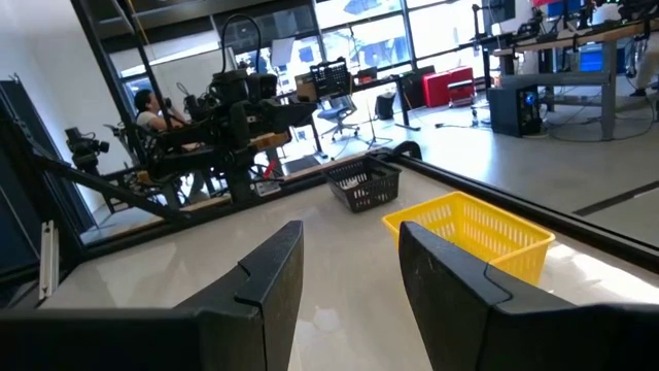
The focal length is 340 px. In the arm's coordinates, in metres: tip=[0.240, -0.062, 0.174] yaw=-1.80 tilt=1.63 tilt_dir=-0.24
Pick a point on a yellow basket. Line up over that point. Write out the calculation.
Yellow basket: pixel (490, 233)
Spot straight below the gripper: below the picture
Error right in the picture ≈ 0.144 m
Error up in the picture ≈ 0.252 m
Picture right, in the arm's axes = (cos(yaw), sin(yaw)) = (cos(-1.80), sin(-1.80)) = (-0.227, -0.974)
Picture up, in the arm's axes = (-sin(yaw), cos(yaw)) = (0.974, -0.227)
Move = error right × picture right + error up × picture up = 0.144 × (-0.227, -0.974) + 0.252 × (0.974, -0.227) = (0.213, -0.197) m
Goal = tip + move = (0.240, -0.062) + (0.213, -0.197) = (0.453, -0.259) m
Length of the move = √(0.213² + (-0.197)²) = 0.290 m
Lined up before moving (within 0.02 m)? 0.290 ≥ 0.02, so no
